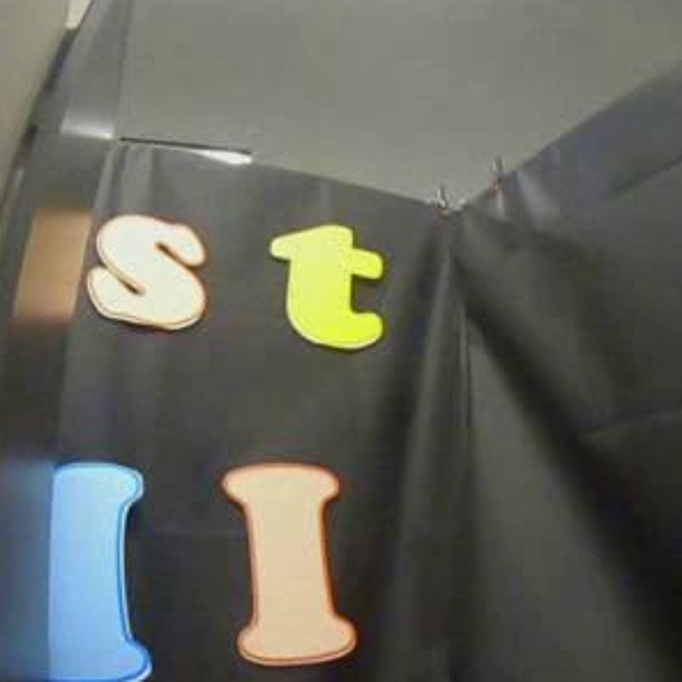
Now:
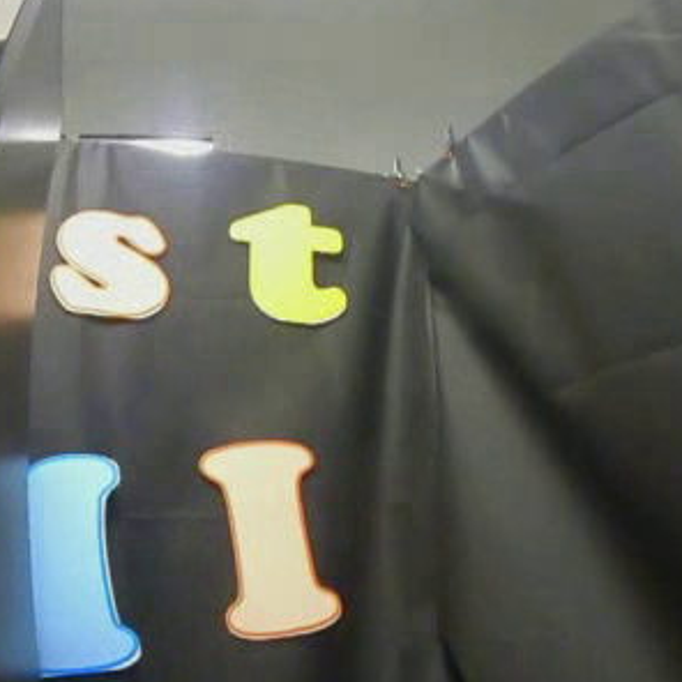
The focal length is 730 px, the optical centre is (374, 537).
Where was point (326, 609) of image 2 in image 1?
[340, 639]
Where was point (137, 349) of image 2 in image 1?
[168, 360]
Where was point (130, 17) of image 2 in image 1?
[187, 22]
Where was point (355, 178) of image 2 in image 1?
[399, 203]
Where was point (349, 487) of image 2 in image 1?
[371, 516]
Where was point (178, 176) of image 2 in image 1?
[222, 187]
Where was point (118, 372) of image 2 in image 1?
[148, 382]
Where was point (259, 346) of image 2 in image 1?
[291, 367]
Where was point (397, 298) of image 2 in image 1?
[432, 328]
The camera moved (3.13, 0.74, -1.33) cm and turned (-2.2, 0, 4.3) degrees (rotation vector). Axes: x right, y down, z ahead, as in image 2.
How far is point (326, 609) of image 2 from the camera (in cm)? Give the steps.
Same point in image 1: (340, 639)
Lens distortion: too large to triangulate
Estimated depth ≈ 105.8 cm
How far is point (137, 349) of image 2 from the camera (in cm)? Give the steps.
Same point in image 1: (168, 360)
Lens distortion: too large to triangulate
Estimated depth ≈ 100.7 cm
